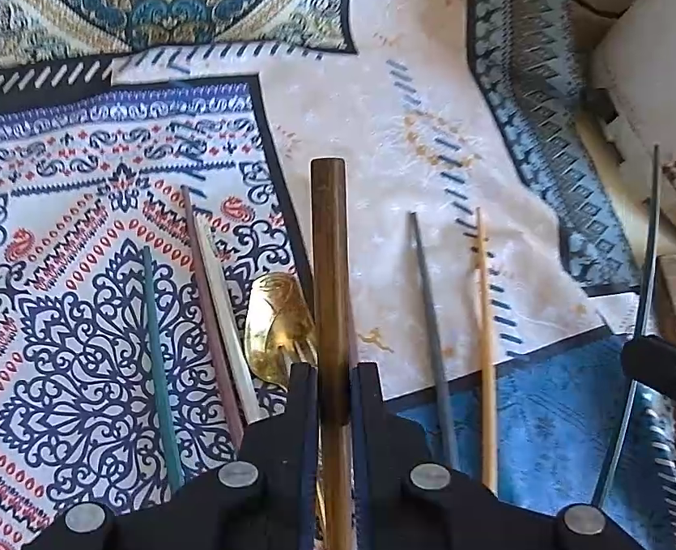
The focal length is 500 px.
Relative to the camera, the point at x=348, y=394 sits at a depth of 117 mm.
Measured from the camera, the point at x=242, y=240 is 229 mm away.
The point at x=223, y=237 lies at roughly 227 mm from the camera.
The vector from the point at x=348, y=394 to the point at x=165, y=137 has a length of 182 mm.
